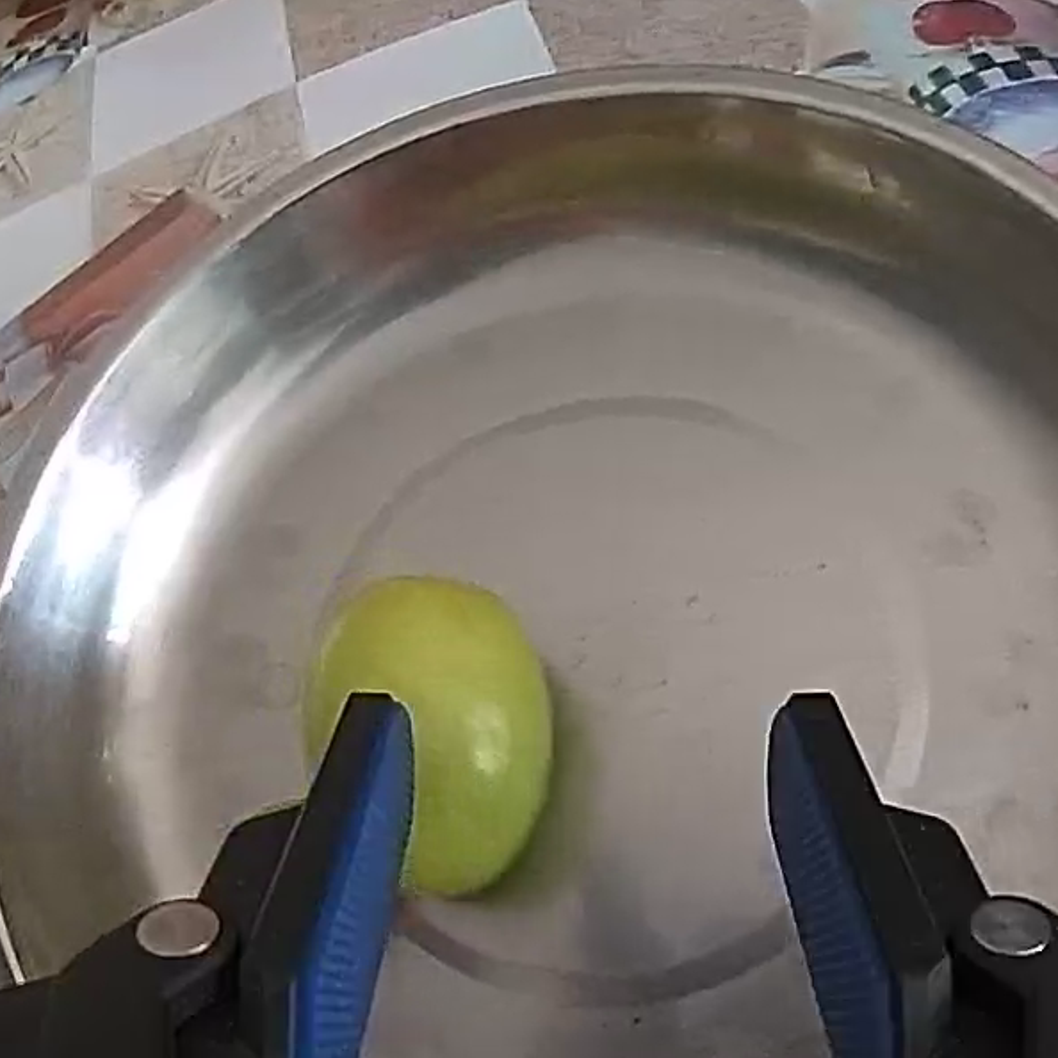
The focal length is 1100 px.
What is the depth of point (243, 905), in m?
0.08
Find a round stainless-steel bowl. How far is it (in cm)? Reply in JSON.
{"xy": [779, 389], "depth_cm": 20.8}
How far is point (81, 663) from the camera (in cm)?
19.4
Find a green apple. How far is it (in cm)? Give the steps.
Pixel: (442, 647)
Endpoints: (347, 599), (526, 841)
Apparent size = √((526 - 347)² + (841 - 599)²) = 301 px
True size ≈ 4.6 cm
Distance = focal length · true size / apparent size = 1100 · 4.6 / 301 = 16.8 cm
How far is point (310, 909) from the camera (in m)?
0.08
